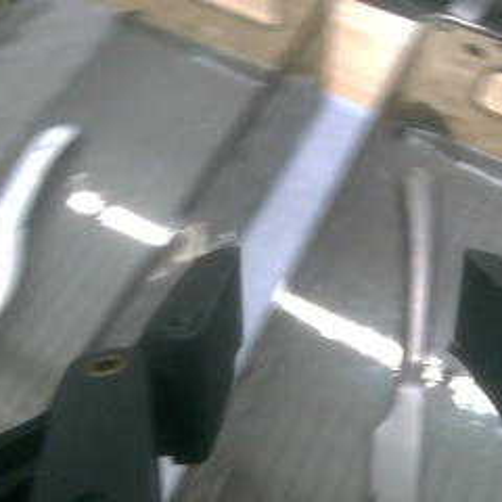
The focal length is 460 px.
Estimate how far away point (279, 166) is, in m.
0.245
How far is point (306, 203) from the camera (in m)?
0.251
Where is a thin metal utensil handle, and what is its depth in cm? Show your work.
Pixel: (419, 180)
Opposite edges: (419, 168), (419, 364)
Span in pixels = 364 − 168 = 196 px
Physical span ≈ 10.5 cm
Distance from the camera = focal length × physical span ÷ span in pixels = 460 × 10.5 ÷ 196 = 24.6 cm
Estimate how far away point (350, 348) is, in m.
0.223
